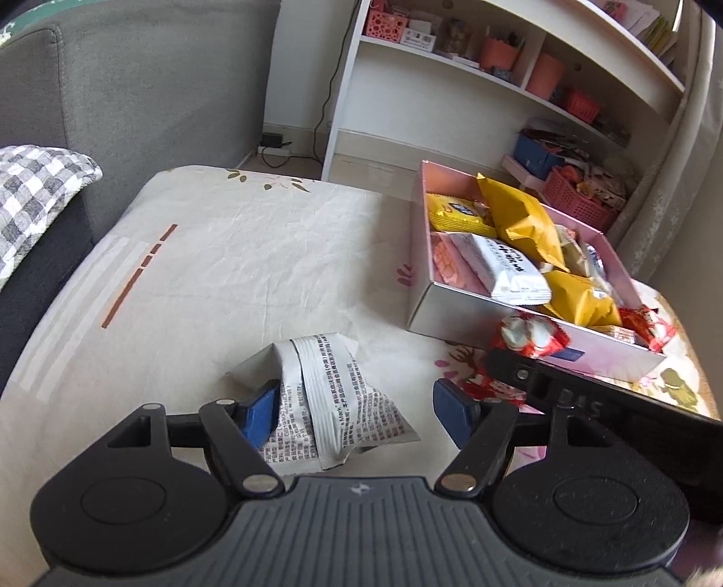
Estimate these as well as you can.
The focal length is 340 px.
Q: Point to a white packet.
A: [335, 393]
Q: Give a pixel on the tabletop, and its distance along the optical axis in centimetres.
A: [217, 271], 21.5 cm
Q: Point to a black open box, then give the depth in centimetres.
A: Not visible
